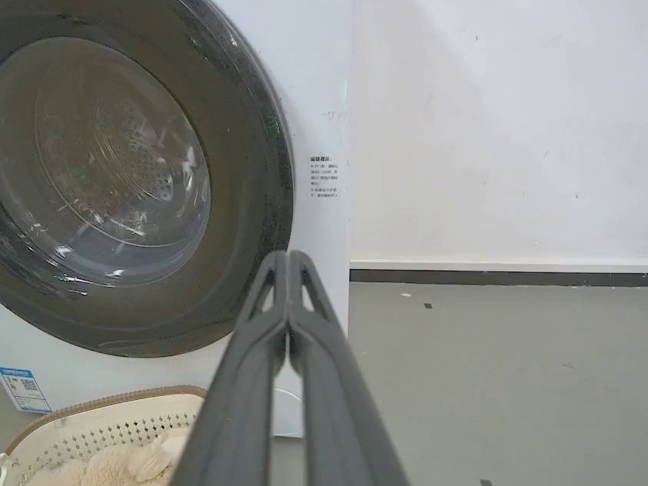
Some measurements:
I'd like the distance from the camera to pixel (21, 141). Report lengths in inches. 17.3 in
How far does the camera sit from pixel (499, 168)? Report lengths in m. 0.917 m
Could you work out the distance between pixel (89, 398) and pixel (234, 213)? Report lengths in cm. 46.7 cm
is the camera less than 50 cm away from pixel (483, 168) nope
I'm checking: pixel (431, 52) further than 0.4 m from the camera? yep
